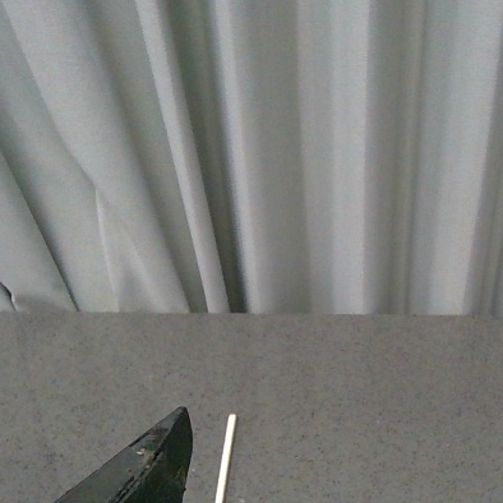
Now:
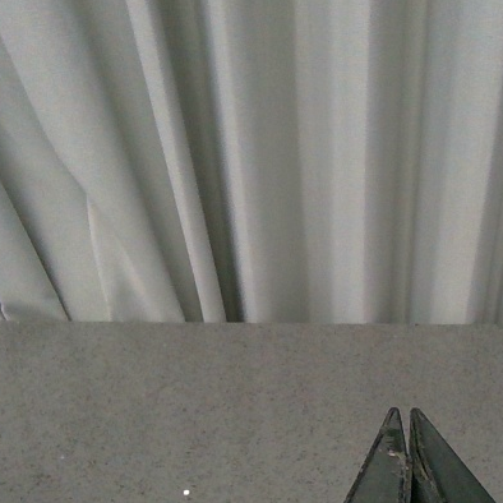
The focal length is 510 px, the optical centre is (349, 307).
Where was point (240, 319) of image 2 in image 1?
[244, 310]
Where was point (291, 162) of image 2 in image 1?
[293, 157]
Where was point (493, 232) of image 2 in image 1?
[488, 225]
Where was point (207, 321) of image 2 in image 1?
[211, 311]
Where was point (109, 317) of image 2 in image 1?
[116, 307]
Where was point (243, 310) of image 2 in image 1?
[246, 302]
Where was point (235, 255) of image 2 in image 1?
[239, 248]
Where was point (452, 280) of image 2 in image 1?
[449, 271]
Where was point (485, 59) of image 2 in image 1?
[480, 57]
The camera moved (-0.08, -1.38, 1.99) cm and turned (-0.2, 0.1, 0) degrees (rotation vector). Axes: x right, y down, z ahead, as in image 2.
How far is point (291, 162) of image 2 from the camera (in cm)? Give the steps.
Same point in image 1: (293, 157)
Lens distortion: small
Corrected for the turn = (293, 157) rotated by (0.2, -0.1, 0) degrees = (292, 155)
Parallax in y = 155 - 162 = -7 px, too small to triangulate
Depth by eye ≈ 60.9 cm
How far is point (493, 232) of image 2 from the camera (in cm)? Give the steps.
Same point in image 1: (488, 225)
Lens distortion: small
Corrected for the turn = (488, 225) rotated by (0.2, -0.1, 0) degrees = (487, 223)
Parallax in y = 223 - 232 = -9 px, too small to triangulate
Depth by eye ≈ 62.0 cm
